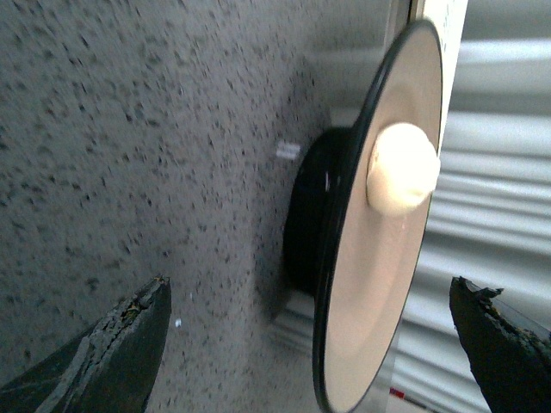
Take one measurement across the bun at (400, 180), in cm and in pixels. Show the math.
Actual size ≈ 5.6 cm
Opposite edges: (391, 216), (415, 126)
Size in the image = √((415 - 391)² + (216 - 126)²) = 93 px
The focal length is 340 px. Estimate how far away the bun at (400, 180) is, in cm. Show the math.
Distance = focal length · actual size / size in the image = 340 · 5.6 / 93 = 20.5 cm
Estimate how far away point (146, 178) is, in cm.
10.5
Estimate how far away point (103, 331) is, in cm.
7.4
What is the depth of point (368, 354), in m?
0.23
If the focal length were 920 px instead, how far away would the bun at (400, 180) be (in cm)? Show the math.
Distance = focal length · actual size / size in the image = 920 · 5.6 / 93 = 55.4 cm
